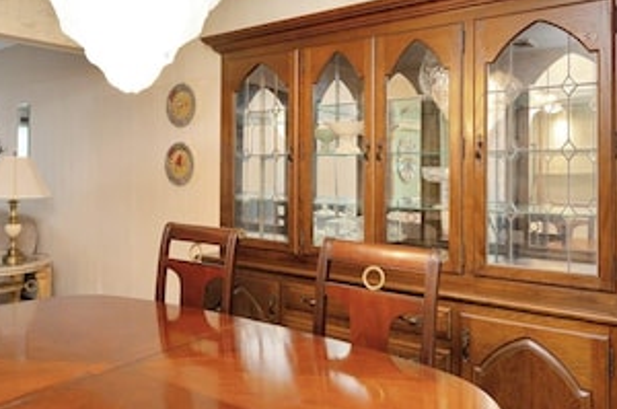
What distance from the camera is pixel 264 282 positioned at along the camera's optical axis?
111 inches

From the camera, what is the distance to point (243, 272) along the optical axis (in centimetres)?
289

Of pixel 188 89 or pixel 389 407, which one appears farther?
pixel 188 89

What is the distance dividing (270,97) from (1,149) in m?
3.34

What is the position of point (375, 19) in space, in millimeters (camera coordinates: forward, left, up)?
(2466, -287, 830)

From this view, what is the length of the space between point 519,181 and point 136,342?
4.98 feet

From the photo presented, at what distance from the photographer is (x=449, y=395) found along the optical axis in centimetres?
129

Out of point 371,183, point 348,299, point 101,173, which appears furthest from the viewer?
point 101,173

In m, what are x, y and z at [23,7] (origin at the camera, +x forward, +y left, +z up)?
(2.98, 1.63, 1.12)

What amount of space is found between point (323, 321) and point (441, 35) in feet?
4.15

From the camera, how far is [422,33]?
235 cm

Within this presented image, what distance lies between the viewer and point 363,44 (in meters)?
2.50

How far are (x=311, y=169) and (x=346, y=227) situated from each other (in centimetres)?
33

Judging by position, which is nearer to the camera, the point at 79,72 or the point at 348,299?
the point at 348,299

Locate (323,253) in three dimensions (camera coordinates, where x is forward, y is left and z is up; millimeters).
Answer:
(1848, -41, -158)

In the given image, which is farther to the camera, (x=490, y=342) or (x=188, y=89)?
(x=188, y=89)

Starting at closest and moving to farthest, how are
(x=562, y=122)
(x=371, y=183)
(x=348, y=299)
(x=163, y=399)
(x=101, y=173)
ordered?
(x=163, y=399) → (x=348, y=299) → (x=562, y=122) → (x=371, y=183) → (x=101, y=173)

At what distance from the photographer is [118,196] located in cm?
378

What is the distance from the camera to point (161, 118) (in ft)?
11.3

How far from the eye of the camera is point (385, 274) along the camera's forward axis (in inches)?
98.8

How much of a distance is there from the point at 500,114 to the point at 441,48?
1.20ft

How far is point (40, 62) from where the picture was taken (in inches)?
173

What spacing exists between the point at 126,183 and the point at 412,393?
2.89 m
